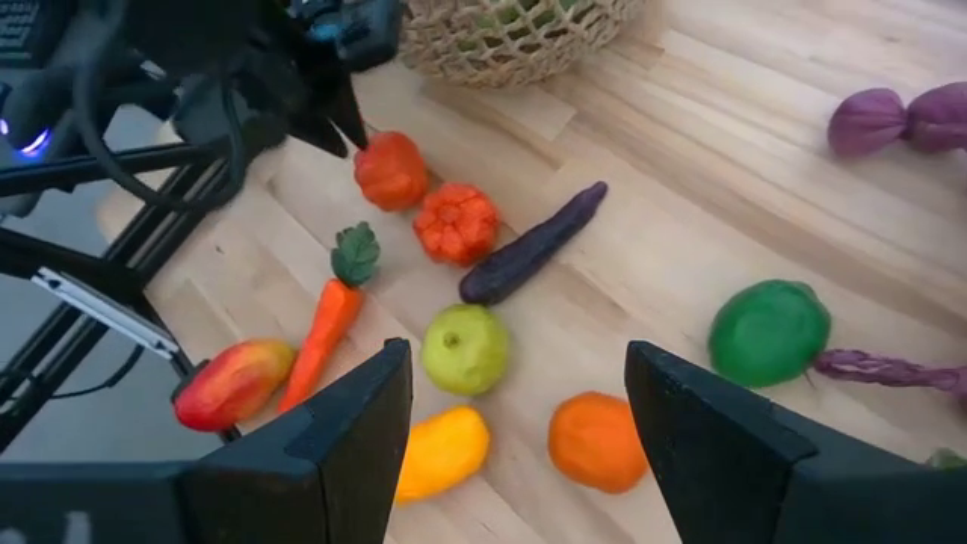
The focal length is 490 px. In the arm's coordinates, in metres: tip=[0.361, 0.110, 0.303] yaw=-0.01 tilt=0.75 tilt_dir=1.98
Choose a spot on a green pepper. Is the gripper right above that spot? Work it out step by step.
Green pepper: pixel (768, 331)
Where the gripper would land: (630, 414)
Offset right in the picture ≈ 0.098 m
Offset up in the picture ≈ 0.051 m
Picture right, in the arm's axes = (cos(yaw), sin(yaw)) = (cos(-0.01), sin(-0.01)) = (1.000, -0.010)
Picture up, in the arm's axes = (-sin(yaw), cos(yaw)) = (0.010, 1.000)
Move = offset right × picture right + offset up × picture up = 0.098 × (1.000, -0.010) + 0.051 × (0.010, 1.000) = (0.099, 0.050) m
New position = tip + move = (0.361, 0.110) + (0.099, 0.050) = (0.460, 0.160) m
Distance to move = √(0.099² + 0.050²) = 0.111 m
Lined up (within 0.02 m)? 0.111 ≥ 0.02, so no
